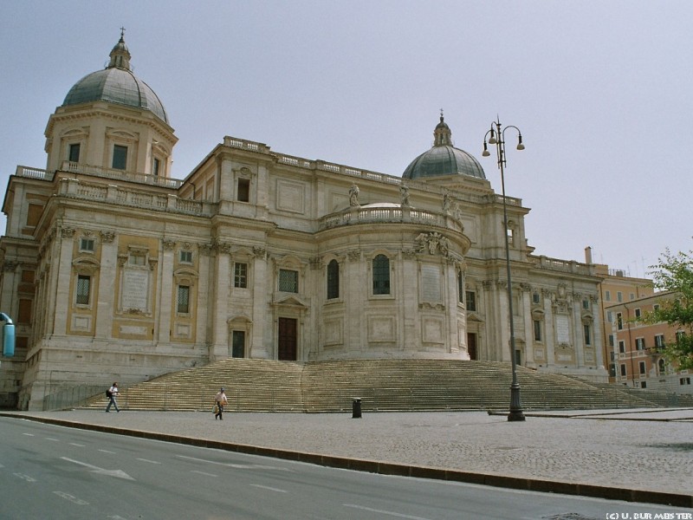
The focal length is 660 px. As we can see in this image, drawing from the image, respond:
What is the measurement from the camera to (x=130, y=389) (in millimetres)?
33000

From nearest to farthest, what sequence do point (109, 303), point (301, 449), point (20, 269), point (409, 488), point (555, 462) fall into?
point (409, 488)
point (555, 462)
point (301, 449)
point (109, 303)
point (20, 269)

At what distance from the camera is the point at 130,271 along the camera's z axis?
4009 cm

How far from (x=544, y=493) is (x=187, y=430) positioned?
1274 centimetres

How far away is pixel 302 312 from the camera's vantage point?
148ft

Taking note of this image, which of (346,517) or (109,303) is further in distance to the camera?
(109,303)

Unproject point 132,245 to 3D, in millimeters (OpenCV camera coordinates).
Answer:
(-13030, -869, 40406)

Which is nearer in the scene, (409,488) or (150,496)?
(150,496)

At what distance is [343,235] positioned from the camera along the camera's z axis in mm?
44625

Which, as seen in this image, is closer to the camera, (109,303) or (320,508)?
(320,508)

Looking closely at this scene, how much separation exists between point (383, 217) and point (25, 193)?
2559 centimetres

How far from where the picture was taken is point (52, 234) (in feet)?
128

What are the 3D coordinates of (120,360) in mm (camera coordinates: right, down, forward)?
(-13036, 5780, 38406)

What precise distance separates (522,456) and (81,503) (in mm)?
8431

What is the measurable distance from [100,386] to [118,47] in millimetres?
33974

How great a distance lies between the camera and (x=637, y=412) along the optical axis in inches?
1163

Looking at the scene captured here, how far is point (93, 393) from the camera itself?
36156 mm

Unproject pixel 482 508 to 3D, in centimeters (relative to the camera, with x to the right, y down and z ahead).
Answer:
(169, 307, 823)

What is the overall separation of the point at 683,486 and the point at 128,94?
1988 inches

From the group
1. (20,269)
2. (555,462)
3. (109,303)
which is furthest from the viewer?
(20,269)

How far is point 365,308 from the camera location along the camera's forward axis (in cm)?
4316

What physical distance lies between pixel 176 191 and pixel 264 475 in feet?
140

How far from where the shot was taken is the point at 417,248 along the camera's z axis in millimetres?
43750
